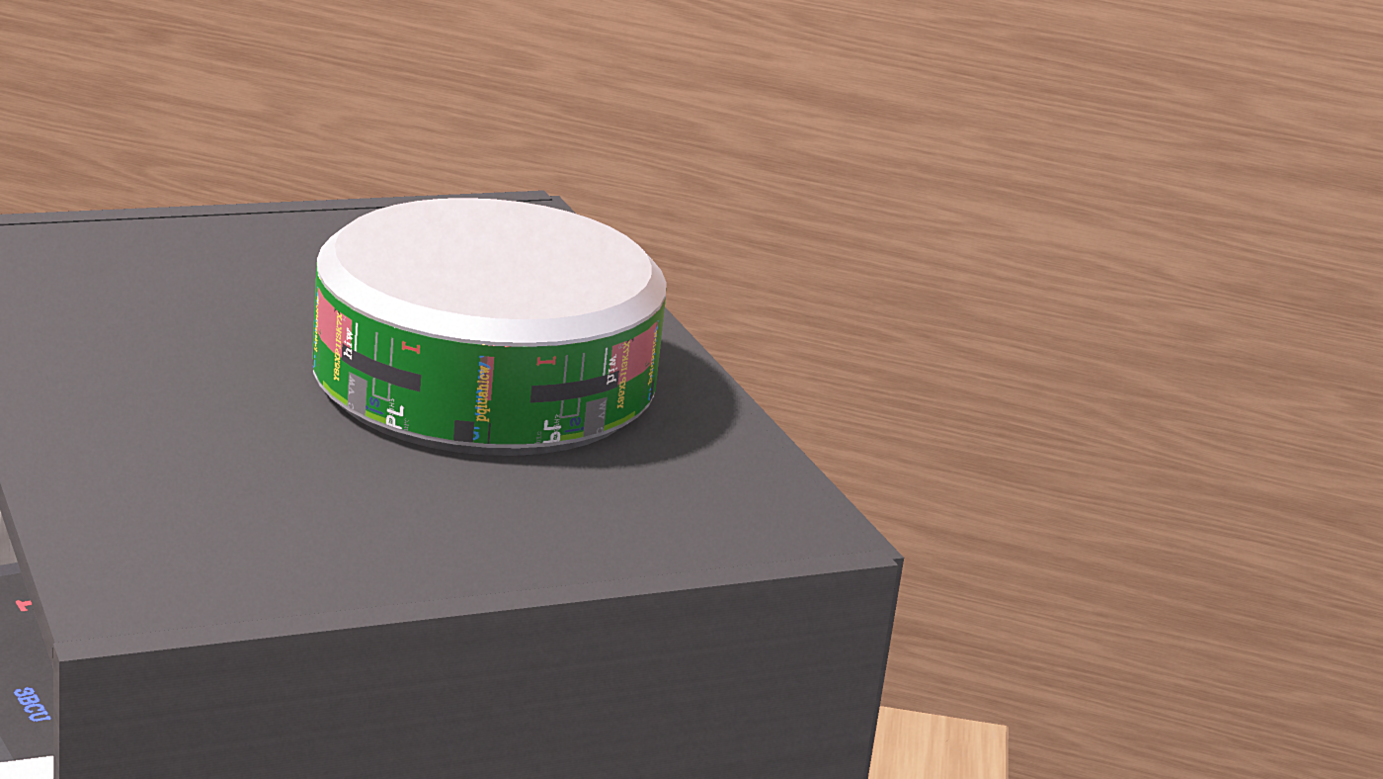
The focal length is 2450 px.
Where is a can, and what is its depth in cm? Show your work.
Location: (487, 325)
Edge pixels: (314, 312), (660, 341)
Size in pixels = sqrt((660 - 314)**2 + (341 - 312)**2) = 347 px
Actual size ~ 8.3 cm
Depth = focal length * actual size / size in pixels = 2450 * 8.3 / 347 = 58.6 cm
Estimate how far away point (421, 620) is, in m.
0.50
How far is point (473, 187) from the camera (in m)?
2.65
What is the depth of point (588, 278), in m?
0.59
